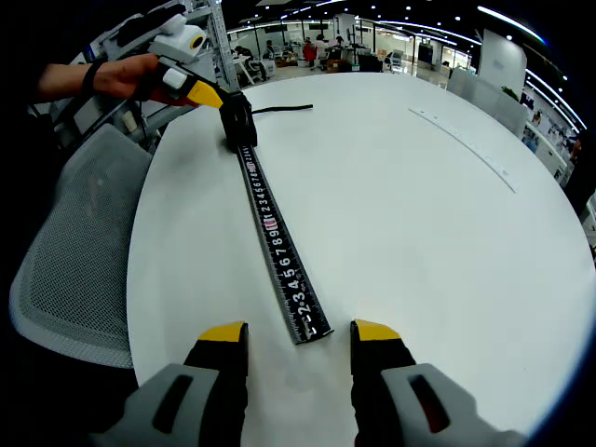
<question>Which one's nearer, point (257, 228) or point (251, 150)? Answer in a sentence.</question>
<answer>Pretty sure it's point (257, 228).</answer>
<question>How long would a straight line from point (251, 150) to point (348, 327) be? Tell me briefly.</question>
<answer>Best guess: 0.251 m.</answer>
<question>Distance from camera: which is greater, point (181, 119) or point (264, 360)? Answer in a sentence.</question>
<answer>It would be point (181, 119).</answer>
<question>Which is farther out, point (392, 192) or point (348, 327)? Answer in a sentence.</question>
<answer>Point (392, 192) is further.</answer>
<question>What is the direct line distance between point (181, 119) and point (264, 360)? Tell me briefly.</question>
<answer>About 0.735 m.</answer>
<question>Point (392, 192) to point (257, 228), how far? Tell me briefly.</question>
<answer>Close to 0.153 m.</answer>
<question>Along the viewing direction, how far away is point (364, 252)? Answer in a sentence.</question>
<answer>Point (364, 252) sits about 0.165 m away.</answer>
